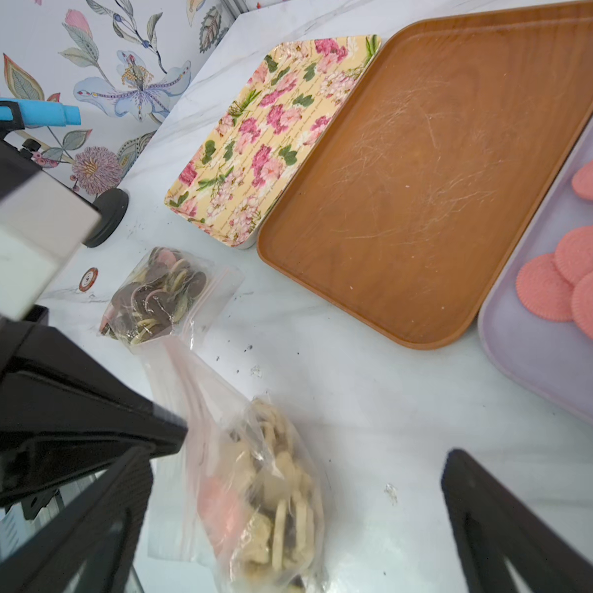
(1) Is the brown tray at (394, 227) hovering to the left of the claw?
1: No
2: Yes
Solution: 1
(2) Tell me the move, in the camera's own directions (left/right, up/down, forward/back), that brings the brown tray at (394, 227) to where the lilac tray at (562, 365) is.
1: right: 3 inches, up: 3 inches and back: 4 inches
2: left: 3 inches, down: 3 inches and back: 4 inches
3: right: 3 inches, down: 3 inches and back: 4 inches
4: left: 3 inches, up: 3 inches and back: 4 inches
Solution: 3
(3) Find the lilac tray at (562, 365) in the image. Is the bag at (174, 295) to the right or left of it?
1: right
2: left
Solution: 2
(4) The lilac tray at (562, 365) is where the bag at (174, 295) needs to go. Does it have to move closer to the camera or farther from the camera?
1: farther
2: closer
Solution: 2
